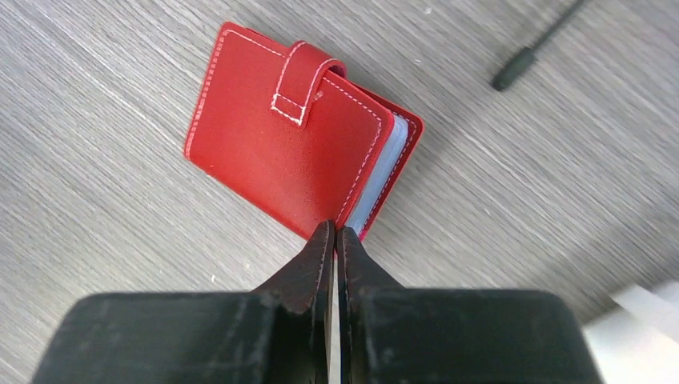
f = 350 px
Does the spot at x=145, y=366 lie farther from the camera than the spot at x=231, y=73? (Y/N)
N.
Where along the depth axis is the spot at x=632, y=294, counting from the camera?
179 millimetres.
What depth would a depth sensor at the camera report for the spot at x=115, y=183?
203 millimetres.
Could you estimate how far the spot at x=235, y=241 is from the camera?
202 millimetres.
